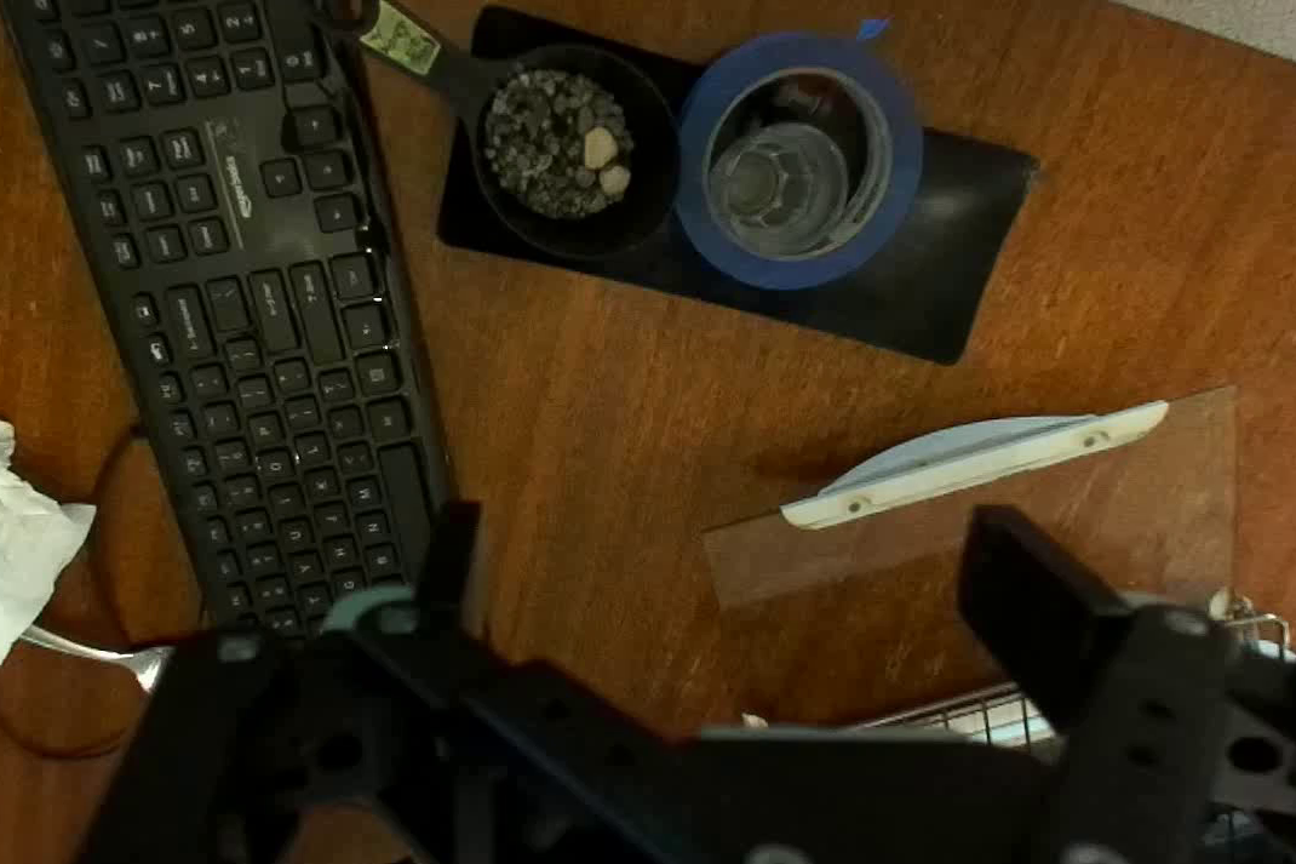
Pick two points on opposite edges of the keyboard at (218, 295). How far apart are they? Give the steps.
Actual size ≈ 13.7 cm
Opposite edges: (110, 332), (392, 236)
Size in pixels = sqrt((392 - 110)^2 + (332 - 236)^2) = 298 px
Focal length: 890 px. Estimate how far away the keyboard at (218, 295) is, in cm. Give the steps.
Depth = focal length * actual size / size in pixels = 890 * 13.7 / 298 = 40.9 cm
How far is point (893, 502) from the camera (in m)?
0.440
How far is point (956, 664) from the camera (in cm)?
52.7
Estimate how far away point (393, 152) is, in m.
0.412
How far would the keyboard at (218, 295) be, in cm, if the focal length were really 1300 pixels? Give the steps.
Depth = focal length * actual size / size in pixels = 1300 * 13.7 / 298 = 59.8 cm
